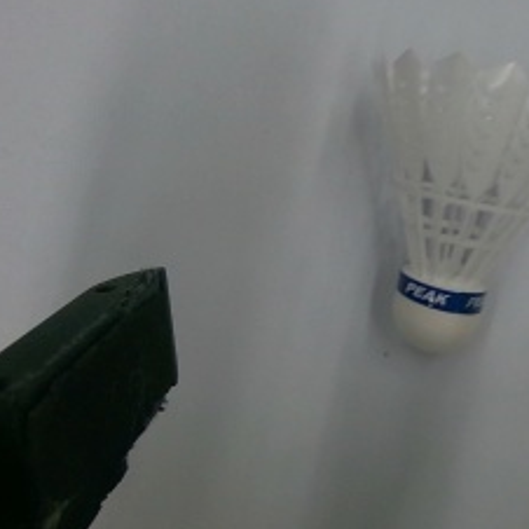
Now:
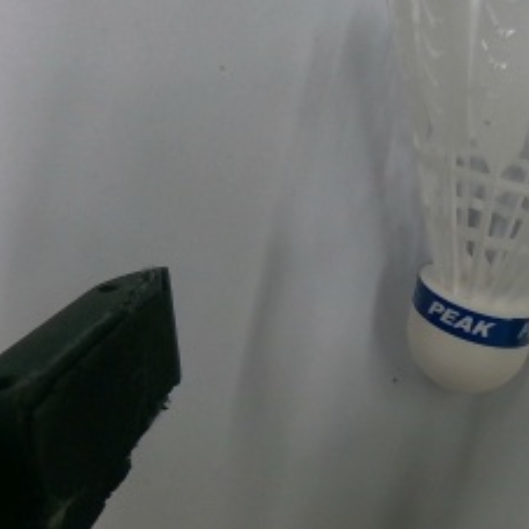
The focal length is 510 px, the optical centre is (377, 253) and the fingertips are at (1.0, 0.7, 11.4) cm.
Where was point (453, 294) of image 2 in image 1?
[421, 276]
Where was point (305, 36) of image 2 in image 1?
[323, 111]
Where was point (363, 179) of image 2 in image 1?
[364, 207]
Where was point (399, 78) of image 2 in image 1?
[386, 138]
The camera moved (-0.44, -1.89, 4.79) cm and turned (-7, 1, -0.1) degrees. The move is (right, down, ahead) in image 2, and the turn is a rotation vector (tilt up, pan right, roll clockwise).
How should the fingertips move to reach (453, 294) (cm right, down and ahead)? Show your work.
In image 1: (421, 276)
Lens distortion: small
Corrected for the turn = (421, 276) rotated by (7, -1, 0.1) degrees = (412, 214)
Shift in y = 214 - 294 = -80 px
Pixels from centre = 214 - 253 = -39 px
Depth = (focal length * move down - pixels from centre * move ahead) / shift = (510 * (-1.89) - (-39) * 4.79) / (-80) = (-963.9 - (-186.81)) / (-80) = -777.09 / (-80) = 9.7 cm
Right of the camera = (x - centre x) * depth / focal length = (453 - 377) * 9.7 / 510 = 1.4 cm
Down from the camera = (y - centre y) * depth / focal length = (294 - 253) * 9.7 / 510 = 0.8 cm
From the fingertips = (right, down, depth) - fingertips = (1.4, 0.8, 9.7) - (1.0, 0.7, 11.4) = (0.4, 0.1, -1.7) cm
Between the fingers? yes
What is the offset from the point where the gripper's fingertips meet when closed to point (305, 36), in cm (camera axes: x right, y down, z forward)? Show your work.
In image 1: (323, 111)
Lens distortion: small
Corrected for the turn = (323, 111) rotated by (7, -1, 0.1) degrees = (312, 41)
Shift in x = 312 - 305 = 7 px, too small to triangulate
Depth by eye: about 12.5 cm
Right of the camera = (x - centre x) * depth / focal length = (305 - 377) * 12.5 / 510 = -1.8 cm
Down from the camera = (y - centre y) * depth / focal length = (36 - 253) * 12.5 / 510 = -5.3 cm
From the fingertips = (right, down, depth) - fingertips = (-1.8, -5.3, 12.5) - (1.0, 0.7, 11.4) = (-2.8, -6.0, 1.1) cm
Between the fingers? no
